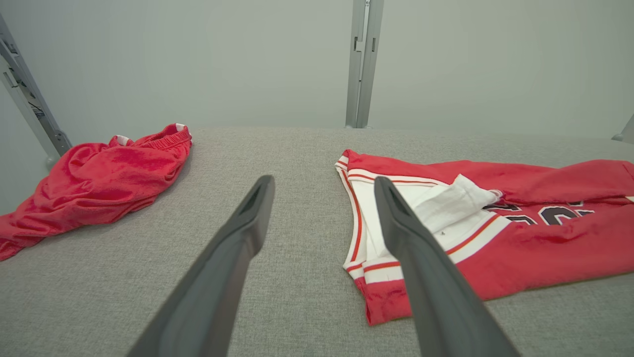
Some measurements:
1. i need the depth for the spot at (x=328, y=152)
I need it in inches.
About 15.0 inches from the camera.
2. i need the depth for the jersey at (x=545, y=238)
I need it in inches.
About 8.6 inches from the camera.
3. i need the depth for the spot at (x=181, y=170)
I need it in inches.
About 13.6 inches from the camera.
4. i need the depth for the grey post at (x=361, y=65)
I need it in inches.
About 28.0 inches from the camera.
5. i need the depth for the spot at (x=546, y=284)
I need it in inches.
About 7.5 inches from the camera.
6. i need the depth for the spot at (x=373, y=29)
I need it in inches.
About 25.9 inches from the camera.
